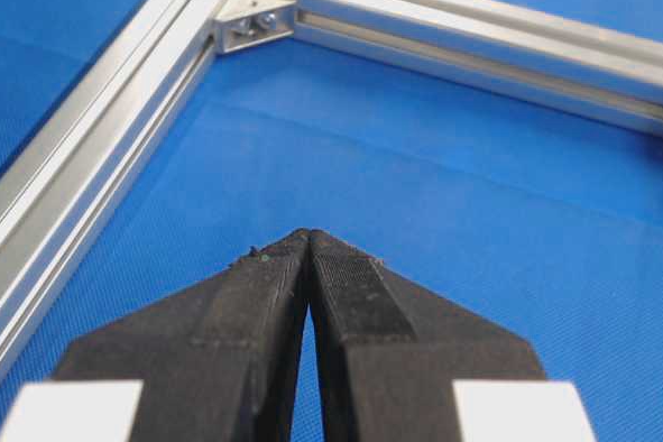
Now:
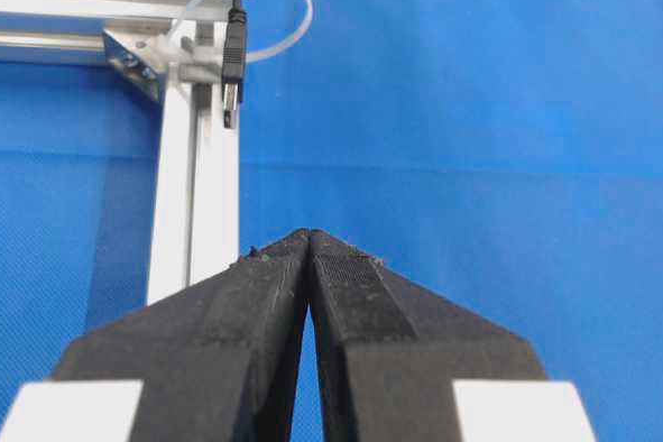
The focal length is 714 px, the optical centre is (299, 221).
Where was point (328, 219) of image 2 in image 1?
out of view
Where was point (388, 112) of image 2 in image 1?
out of view
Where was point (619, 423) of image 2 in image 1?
out of view
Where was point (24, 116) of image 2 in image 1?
[584, 172]
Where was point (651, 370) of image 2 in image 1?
out of view
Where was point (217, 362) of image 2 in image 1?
on the gripper
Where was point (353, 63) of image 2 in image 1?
out of view
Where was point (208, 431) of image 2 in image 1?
on the gripper
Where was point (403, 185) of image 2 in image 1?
out of view
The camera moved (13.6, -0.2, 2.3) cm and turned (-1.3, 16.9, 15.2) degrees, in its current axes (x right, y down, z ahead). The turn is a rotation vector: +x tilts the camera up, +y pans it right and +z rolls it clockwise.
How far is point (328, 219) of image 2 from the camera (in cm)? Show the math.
Match in image 1: out of view, so can't triangulate
Depth ≈ 29.2 cm
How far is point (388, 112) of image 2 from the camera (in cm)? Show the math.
Match in image 1: out of view, so can't triangulate
Depth ≈ 33.7 cm
